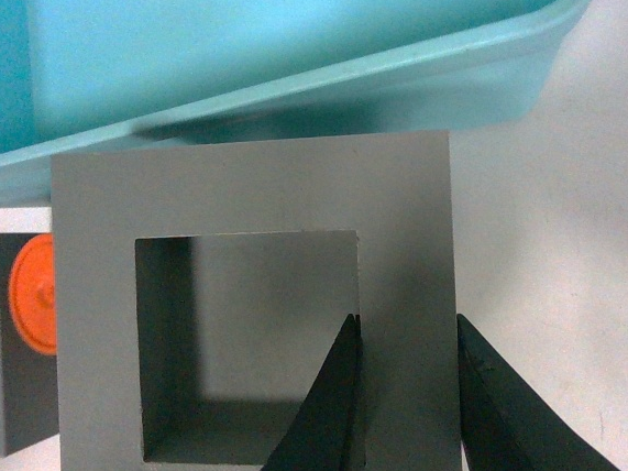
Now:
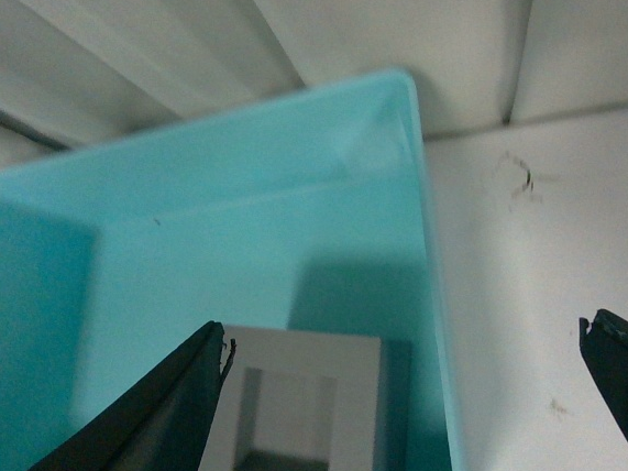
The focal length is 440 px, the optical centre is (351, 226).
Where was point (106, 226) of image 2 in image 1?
out of view
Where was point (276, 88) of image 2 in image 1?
out of view
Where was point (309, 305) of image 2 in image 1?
out of view
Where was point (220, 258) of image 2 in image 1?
out of view
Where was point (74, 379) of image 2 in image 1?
[31, 67]
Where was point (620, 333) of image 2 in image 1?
on the gripper
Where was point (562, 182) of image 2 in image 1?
out of view
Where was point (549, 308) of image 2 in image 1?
out of view
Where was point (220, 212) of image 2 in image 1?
out of view
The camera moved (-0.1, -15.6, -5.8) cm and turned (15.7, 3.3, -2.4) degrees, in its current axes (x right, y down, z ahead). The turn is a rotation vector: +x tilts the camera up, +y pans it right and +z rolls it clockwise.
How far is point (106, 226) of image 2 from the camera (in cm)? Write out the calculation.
Same point in image 1: out of view, so can't triangulate
Depth ≈ 38.5 cm
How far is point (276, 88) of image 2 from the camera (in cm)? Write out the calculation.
Same point in image 1: out of view, so can't triangulate
Depth ≈ 24.8 cm
